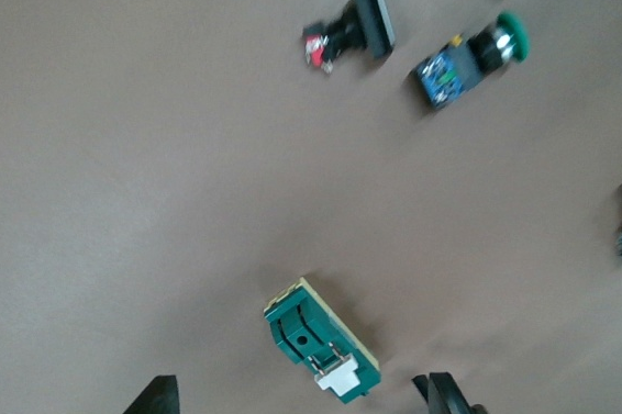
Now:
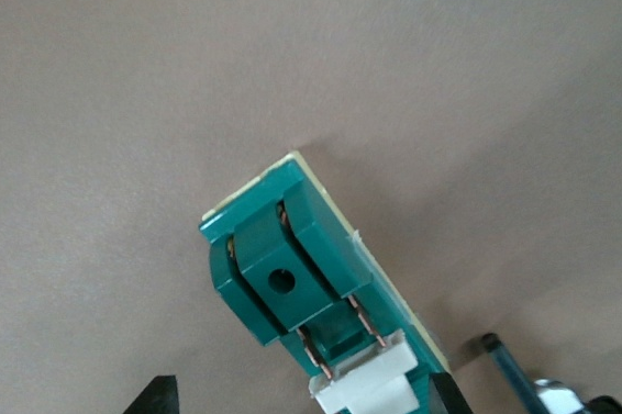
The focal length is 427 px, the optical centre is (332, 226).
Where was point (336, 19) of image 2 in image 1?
[317, 224]
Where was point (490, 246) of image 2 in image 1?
[392, 310]
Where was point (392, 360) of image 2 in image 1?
[347, 366]
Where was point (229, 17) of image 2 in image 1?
[270, 225]
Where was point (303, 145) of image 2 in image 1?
[306, 273]
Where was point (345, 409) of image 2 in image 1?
[330, 386]
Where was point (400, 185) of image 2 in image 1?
[349, 287]
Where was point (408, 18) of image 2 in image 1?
[348, 222]
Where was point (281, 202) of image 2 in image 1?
[299, 306]
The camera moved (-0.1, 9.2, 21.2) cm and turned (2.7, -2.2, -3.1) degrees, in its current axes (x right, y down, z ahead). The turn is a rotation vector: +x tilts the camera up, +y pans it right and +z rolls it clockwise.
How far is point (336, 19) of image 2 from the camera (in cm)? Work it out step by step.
In image 1: (317, 224)
Lens distortion: small
Corrected for the turn = (317, 224) rotated by (-2.7, 2.2, 3.1) degrees = (333, 244)
Parallax in y = 244 - 19 = 225 px
Pixels from centre = 244 - 226 = 18 px
Depth = (focal length × move down - pixels from centre × move ahead) / parallax = (427 × 9.2 - 18 × 21.2) / 225 = (3928.4 - 381.6) / 225 = 3546.8 / 225 = 15.8 cm
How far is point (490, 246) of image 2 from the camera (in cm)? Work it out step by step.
In image 1: (392, 310)
Lens distortion: small
Corrected for the turn = (392, 310) rotated by (-2.7, 2.2, 3.1) degrees = (404, 335)
Parallax in y = 335 - 246 = 89 px
Pixels from centre = 335 - 226 = 109 px
Depth = (focal length × move down - pixels from centre × move ahead) / parallax = (427 × 9.2 - 109 × 21.2) / 89 = (3928.4 - 2310.8) / 89 = 1617.6 / 89 = 18.2 cm
